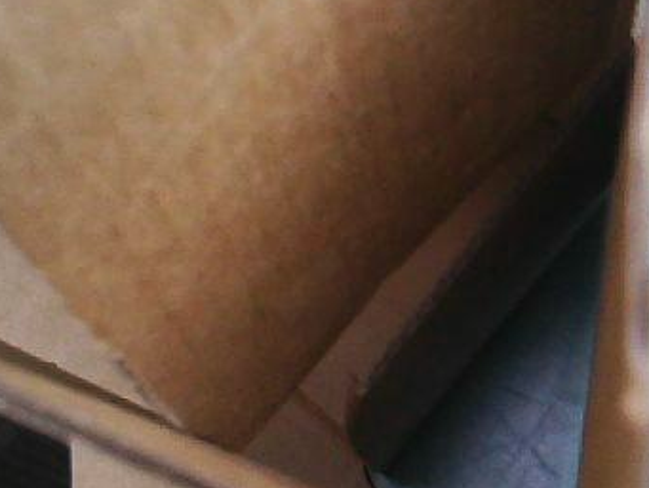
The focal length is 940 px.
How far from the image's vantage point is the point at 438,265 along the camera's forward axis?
0.239 metres

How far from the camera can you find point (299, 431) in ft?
0.775

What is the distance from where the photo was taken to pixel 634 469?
0.109 metres

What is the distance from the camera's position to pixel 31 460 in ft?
0.353

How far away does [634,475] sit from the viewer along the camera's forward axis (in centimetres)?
10.9
